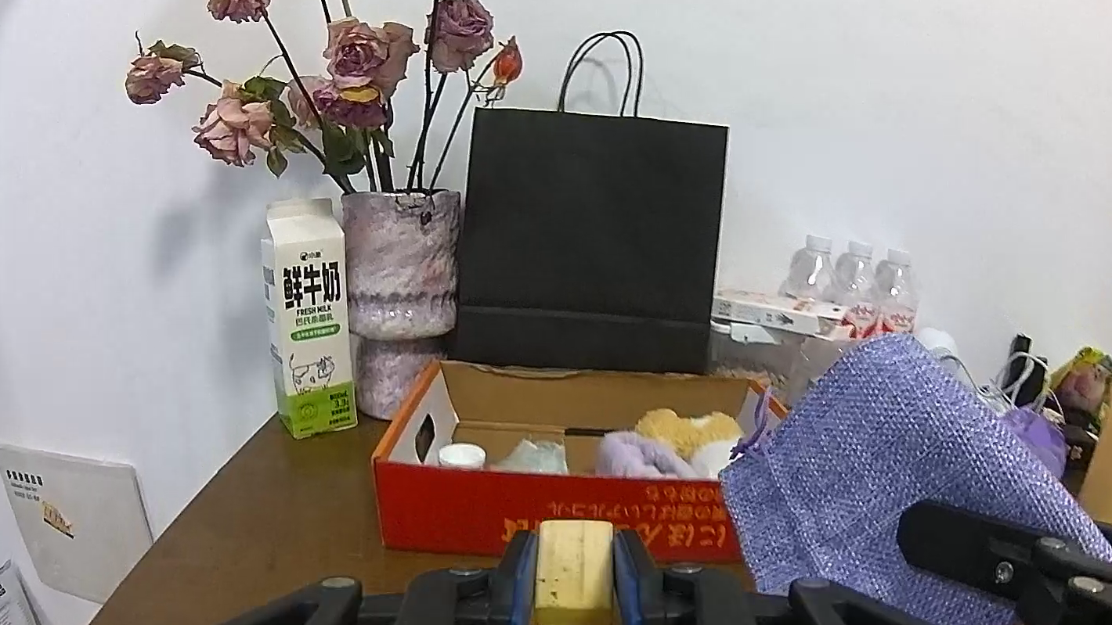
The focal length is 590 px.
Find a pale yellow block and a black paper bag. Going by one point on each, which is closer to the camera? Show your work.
Pale yellow block: pixel (577, 551), depth ~ 13.1 cm
Black paper bag: pixel (590, 226), depth ~ 55.2 cm
Depths: 13.1 < 55.2
Closer: pale yellow block
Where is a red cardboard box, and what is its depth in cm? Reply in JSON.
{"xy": [433, 508], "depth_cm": 37.9}
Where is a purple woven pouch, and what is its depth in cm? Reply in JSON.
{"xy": [886, 434], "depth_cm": 15.4}
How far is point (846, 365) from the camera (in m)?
0.166
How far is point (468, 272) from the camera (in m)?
0.565
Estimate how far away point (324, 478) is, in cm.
48.0
